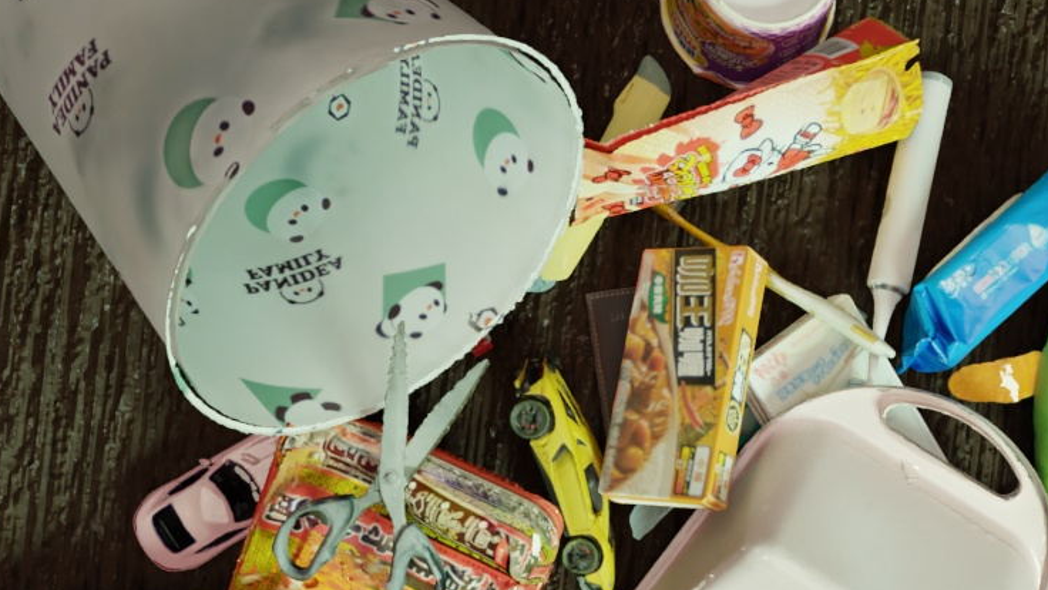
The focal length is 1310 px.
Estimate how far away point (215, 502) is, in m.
0.769
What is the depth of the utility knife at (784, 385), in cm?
79.9
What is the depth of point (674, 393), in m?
0.748
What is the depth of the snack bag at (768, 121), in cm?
75.4
